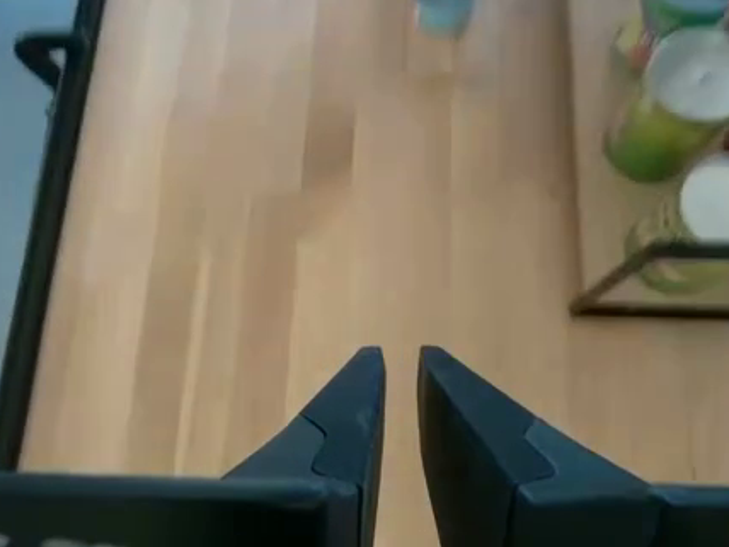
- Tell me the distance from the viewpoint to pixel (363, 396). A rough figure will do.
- 8 cm
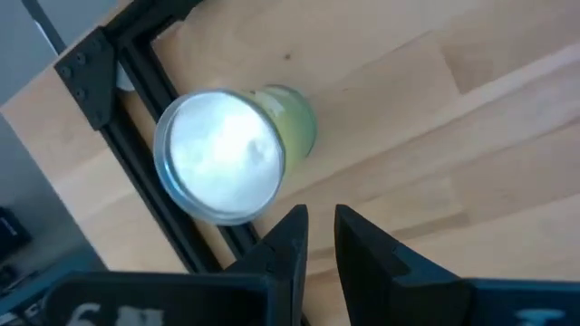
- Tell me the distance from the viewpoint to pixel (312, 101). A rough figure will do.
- 21 cm
